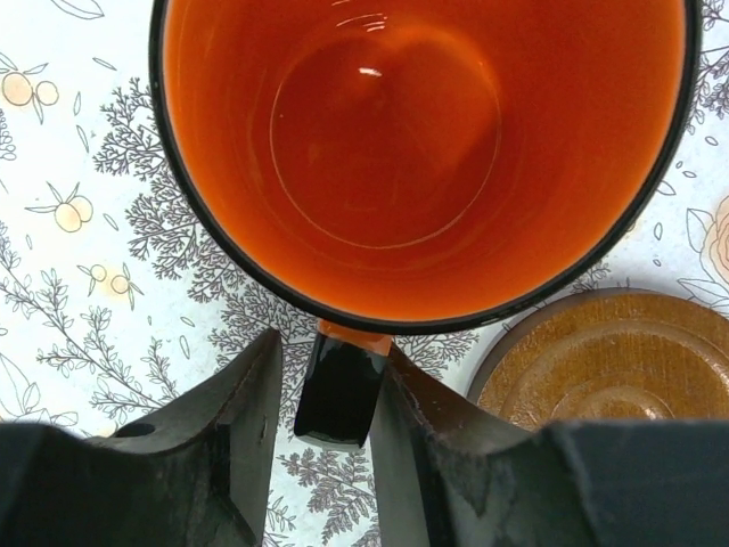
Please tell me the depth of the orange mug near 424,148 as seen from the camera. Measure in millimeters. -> 160 mm
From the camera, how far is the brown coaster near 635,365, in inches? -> 7.0 in
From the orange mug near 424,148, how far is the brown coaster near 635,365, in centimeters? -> 10.5 cm
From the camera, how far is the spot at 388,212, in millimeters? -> 161 mm
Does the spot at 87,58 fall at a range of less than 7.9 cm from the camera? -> No
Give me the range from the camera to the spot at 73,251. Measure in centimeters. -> 17.2 cm
